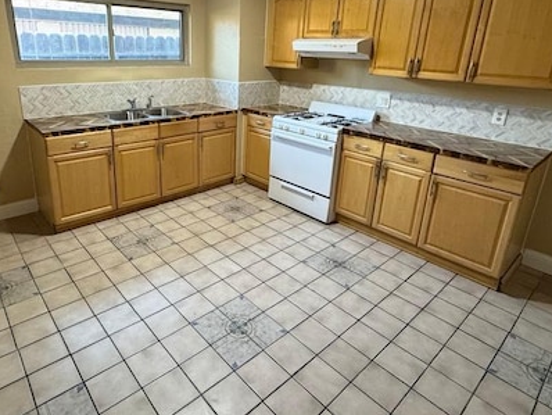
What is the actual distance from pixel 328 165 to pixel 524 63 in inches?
58.7

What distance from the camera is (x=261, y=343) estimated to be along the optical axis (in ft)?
6.75

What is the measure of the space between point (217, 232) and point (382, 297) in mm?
1368

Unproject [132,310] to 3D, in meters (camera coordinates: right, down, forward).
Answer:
(-0.88, 0.61, 2.17)

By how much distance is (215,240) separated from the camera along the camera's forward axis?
297cm

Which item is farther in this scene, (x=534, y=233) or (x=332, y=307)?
(x=534, y=233)

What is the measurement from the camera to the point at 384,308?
7.95ft

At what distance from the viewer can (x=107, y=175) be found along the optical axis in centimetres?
300

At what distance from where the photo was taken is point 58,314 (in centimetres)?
206

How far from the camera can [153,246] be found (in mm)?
2820

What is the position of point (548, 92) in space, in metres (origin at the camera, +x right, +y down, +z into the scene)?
(1.82, -0.81, 2.59)

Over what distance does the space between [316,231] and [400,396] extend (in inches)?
61.6

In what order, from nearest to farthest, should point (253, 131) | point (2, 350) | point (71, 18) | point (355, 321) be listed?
point (2, 350)
point (355, 321)
point (71, 18)
point (253, 131)

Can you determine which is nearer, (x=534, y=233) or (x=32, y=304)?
(x=32, y=304)

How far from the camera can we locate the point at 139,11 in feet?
11.0

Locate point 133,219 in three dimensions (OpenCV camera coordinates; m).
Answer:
(-1.33, 0.10, 3.21)

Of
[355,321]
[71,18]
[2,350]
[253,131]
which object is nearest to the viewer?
[2,350]

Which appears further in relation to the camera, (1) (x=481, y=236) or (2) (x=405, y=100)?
(2) (x=405, y=100)

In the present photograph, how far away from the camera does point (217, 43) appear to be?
12.5 feet

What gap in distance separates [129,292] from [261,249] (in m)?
1.05

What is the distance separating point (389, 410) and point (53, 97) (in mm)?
3365

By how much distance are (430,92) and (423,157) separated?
743 millimetres

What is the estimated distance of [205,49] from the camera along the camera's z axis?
394 centimetres
